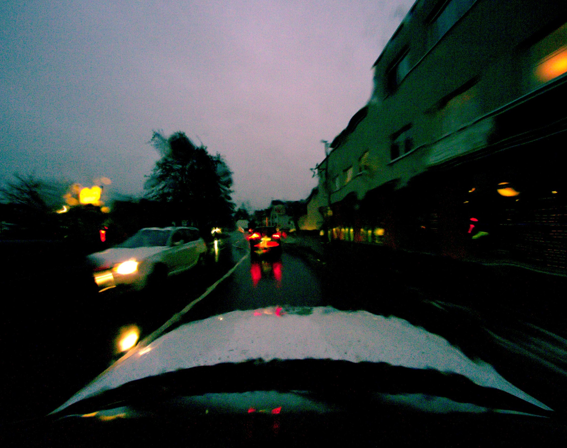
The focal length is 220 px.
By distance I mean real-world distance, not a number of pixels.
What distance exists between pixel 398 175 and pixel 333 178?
10.5 meters

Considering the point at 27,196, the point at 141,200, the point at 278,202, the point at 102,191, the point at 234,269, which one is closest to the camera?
the point at 234,269

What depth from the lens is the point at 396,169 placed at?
10.7 m

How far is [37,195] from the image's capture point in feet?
57.3

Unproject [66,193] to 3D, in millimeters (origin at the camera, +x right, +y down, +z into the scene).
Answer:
(-17587, -2433, 18899)

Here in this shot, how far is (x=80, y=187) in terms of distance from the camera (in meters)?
22.6

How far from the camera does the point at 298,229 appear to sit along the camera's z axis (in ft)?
152

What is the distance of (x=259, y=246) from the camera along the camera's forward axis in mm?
12589

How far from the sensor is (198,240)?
26.8ft

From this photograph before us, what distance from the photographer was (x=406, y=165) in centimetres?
983

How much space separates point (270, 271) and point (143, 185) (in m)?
30.2

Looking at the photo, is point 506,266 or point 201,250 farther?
point 201,250

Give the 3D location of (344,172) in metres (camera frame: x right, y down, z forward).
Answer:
(5.01, -4.10, 17.94)

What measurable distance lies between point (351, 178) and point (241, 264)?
449 inches

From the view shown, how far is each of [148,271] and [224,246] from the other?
1443 centimetres

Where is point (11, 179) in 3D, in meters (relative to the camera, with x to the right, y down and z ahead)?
(-19.62, -3.17, 17.00)

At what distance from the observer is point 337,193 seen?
19464 mm

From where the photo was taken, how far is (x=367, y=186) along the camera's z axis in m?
13.7

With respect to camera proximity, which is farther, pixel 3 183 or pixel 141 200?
pixel 141 200

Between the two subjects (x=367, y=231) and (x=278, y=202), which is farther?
(x=278, y=202)

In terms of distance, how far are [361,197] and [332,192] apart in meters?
6.72

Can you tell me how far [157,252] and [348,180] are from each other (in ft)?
49.5

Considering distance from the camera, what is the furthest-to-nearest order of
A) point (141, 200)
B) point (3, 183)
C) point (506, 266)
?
point (141, 200) > point (3, 183) > point (506, 266)
